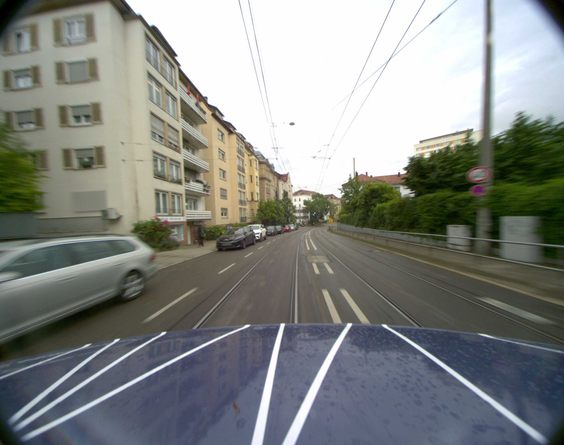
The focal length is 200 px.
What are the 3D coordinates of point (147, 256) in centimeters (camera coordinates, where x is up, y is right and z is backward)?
(-81, -345, -503)

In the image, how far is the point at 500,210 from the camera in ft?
23.3

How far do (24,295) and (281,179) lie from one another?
67.9 m

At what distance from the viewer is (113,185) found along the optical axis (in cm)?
1286

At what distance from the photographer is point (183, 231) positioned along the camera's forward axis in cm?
1749

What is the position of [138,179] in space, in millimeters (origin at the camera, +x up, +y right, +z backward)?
(3147, -10059, -13816)

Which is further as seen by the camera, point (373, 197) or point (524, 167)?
point (373, 197)

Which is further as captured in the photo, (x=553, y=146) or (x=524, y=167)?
(x=524, y=167)

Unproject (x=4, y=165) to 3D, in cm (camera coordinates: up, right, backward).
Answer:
(193, -904, -642)

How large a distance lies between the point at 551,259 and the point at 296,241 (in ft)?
42.0

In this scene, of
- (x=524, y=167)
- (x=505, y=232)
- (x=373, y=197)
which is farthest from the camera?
(x=373, y=197)

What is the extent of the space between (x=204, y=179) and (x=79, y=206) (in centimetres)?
1442

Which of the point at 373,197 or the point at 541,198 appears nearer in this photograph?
the point at 541,198

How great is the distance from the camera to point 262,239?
17.9 m

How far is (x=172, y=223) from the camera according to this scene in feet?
52.2

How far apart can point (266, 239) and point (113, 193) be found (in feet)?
41.2

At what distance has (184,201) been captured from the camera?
58.2ft

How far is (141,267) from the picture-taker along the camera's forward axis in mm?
4674

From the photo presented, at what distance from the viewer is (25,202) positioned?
6630 mm

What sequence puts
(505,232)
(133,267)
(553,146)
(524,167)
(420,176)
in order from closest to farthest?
(133,267), (505,232), (553,146), (524,167), (420,176)

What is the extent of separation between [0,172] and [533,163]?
58.6 feet

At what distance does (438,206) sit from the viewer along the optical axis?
9884mm

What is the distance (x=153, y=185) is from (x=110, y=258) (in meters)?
11.9
